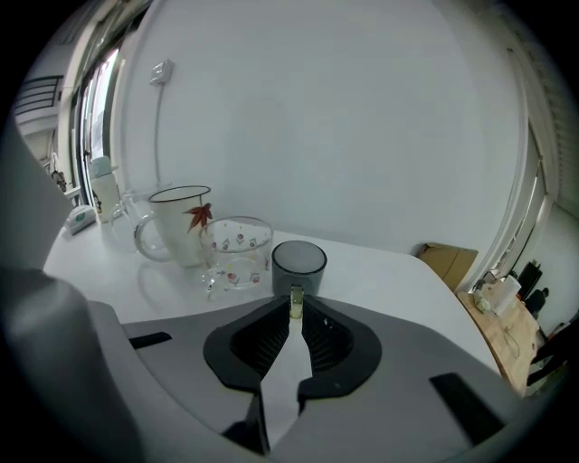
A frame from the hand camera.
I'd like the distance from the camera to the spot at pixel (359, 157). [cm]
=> approx. 33.0 centimeters
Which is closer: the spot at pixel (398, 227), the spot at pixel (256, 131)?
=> the spot at pixel (256, 131)
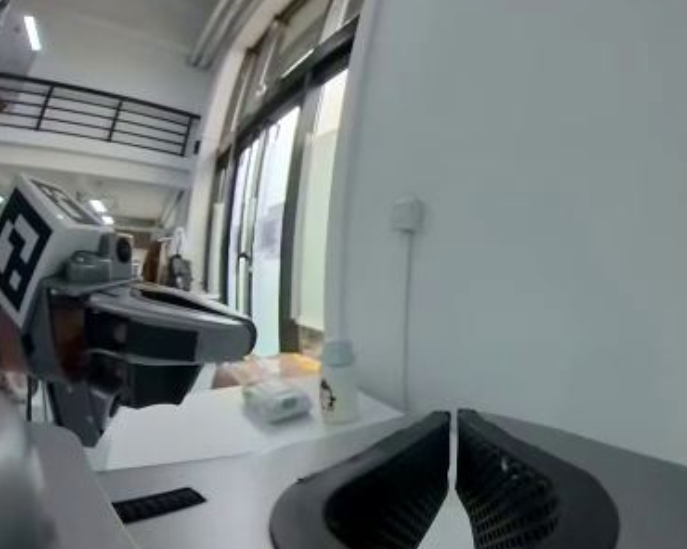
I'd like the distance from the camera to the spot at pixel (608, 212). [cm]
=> approx. 35.0 centimeters
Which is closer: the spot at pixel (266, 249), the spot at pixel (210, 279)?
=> the spot at pixel (266, 249)
